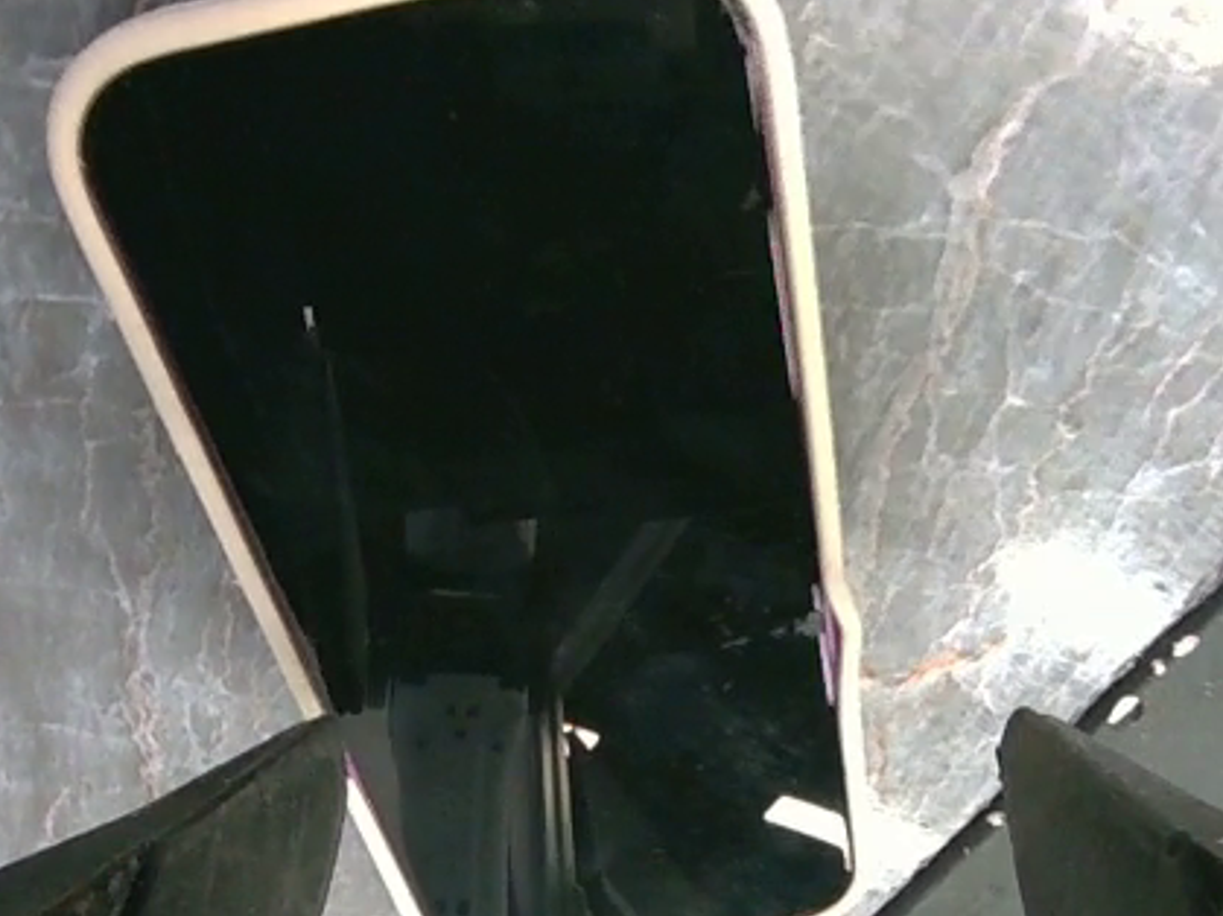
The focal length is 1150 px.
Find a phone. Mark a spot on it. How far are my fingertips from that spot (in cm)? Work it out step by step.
Where the fingertips would meet: at (672, 736), depth ~ 14.9 cm
Phone: at (491, 444), depth ~ 13.6 cm
Forward = object depth - fingertip depth = 13.6 - 14.9 = -1.3 cm
Right of the fingertips ~ -2.1 cm
Down from the fingertips ~ -3.6 cm
Straight-line distance = sqrt(forward**2 + right**2 + down**2) = sqrt((-1.3)**2 + (-2.1)**2 + (-3.6)**2) = 4.4 cm
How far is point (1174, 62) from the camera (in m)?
0.13
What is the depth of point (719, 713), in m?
0.16
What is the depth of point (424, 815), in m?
0.17
